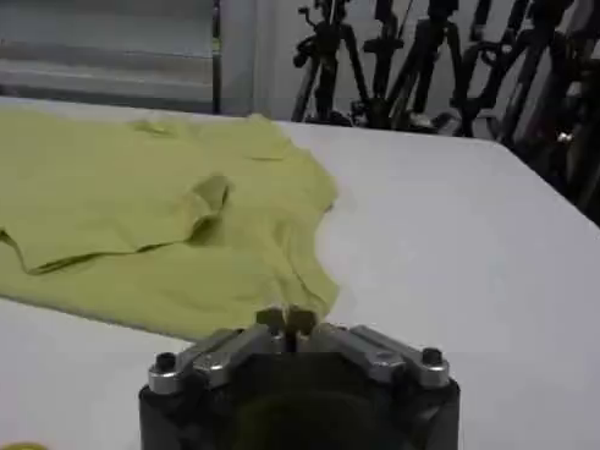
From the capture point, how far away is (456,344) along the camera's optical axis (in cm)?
23.0

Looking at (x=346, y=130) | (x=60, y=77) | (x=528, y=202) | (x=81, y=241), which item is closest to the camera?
(x=81, y=241)

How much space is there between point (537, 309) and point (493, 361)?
0.065m

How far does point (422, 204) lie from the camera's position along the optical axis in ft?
1.245

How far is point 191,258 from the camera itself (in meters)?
0.269

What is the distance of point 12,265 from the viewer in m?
0.248

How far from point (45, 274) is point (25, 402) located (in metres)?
0.094

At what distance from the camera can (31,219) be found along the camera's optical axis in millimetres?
291

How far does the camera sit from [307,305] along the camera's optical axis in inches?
9.49

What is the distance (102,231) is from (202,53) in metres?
1.176

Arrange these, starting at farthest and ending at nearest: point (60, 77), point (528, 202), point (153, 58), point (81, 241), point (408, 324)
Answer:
point (153, 58)
point (60, 77)
point (528, 202)
point (81, 241)
point (408, 324)

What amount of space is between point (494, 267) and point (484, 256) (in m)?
0.014

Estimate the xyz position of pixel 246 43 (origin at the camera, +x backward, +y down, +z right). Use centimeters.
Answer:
(-125.8, -56.3, -16.9)

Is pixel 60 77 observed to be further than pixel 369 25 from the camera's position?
No

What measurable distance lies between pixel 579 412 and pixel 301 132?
0.417 m

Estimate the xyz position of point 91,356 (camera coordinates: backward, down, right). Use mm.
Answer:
(-195, 66, -105)

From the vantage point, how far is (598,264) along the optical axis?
318 millimetres

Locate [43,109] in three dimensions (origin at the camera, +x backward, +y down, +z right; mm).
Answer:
(-543, -161, -358)

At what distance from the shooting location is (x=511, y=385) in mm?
208

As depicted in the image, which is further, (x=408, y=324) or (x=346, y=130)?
(x=346, y=130)

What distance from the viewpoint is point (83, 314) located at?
0.220m

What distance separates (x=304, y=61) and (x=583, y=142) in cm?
76.8

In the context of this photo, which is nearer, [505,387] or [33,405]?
[33,405]
